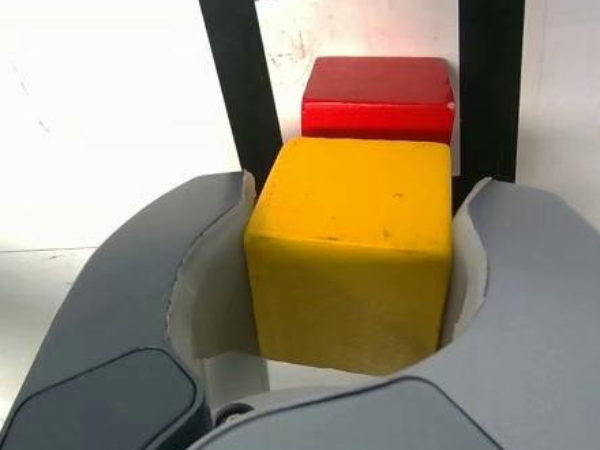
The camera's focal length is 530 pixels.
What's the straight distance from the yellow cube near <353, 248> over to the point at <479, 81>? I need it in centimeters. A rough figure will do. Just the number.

10

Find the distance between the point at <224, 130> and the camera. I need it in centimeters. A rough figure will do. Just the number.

20

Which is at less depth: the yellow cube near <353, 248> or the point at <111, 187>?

yellow cube near <353, 248>

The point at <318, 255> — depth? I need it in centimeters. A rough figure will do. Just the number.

10

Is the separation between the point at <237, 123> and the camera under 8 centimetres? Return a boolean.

False

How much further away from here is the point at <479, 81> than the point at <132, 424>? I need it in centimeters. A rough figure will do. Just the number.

11

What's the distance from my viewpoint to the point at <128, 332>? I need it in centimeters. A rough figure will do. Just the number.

8

